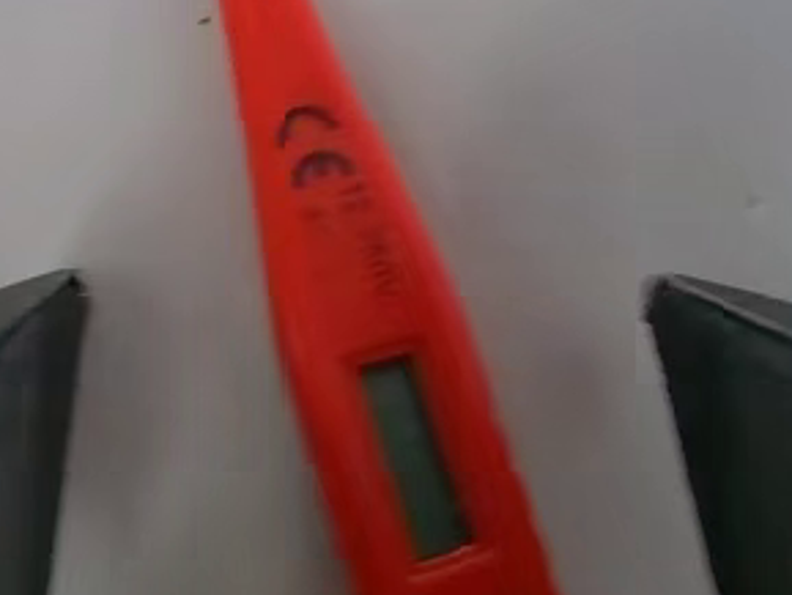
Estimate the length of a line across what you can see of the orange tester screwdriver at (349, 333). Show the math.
Real span ≈ 1.7 cm
Edges: (279, 356), (459, 298)
Span in pixels = √((459 - 279)² + (356 - 298)²) = 189 px
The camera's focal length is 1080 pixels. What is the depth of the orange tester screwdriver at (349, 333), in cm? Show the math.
Depth = focal length × real span / span in pixels = 1080 × 1.7 / 189 = 9.7 cm
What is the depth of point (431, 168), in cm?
10.8
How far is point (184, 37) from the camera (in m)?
0.109
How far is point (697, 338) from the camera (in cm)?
9.4
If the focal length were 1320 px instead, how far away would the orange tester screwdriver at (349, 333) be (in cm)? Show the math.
Depth = focal length × real span / span in pixels = 1320 × 1.7 / 189 = 11.9 cm
